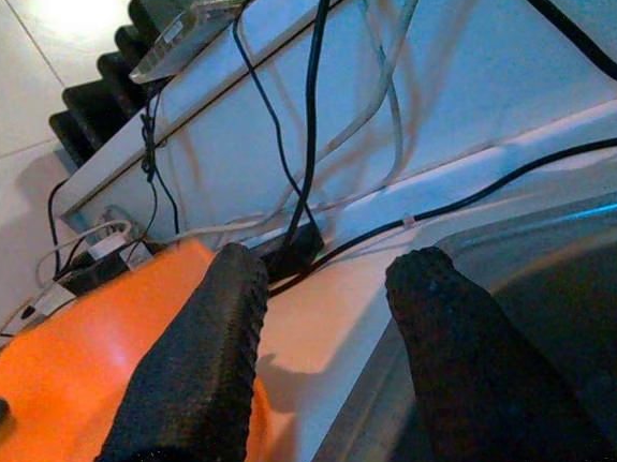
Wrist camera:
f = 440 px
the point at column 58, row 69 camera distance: 807 millimeters.
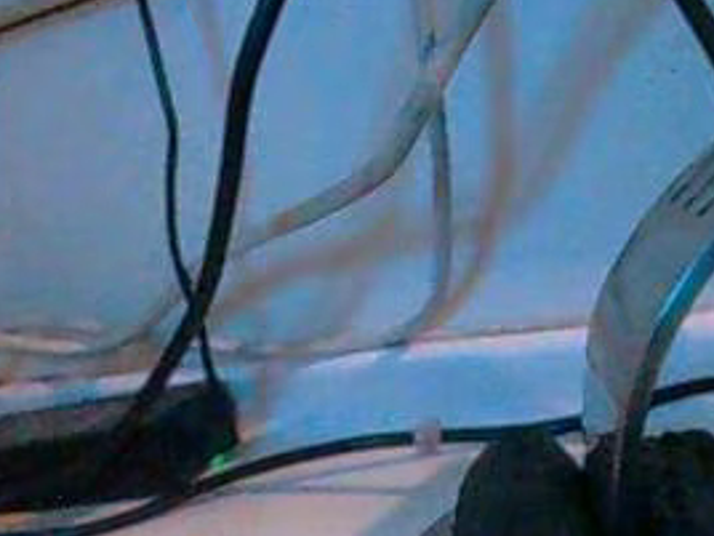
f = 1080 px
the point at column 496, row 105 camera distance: 373 millimeters.
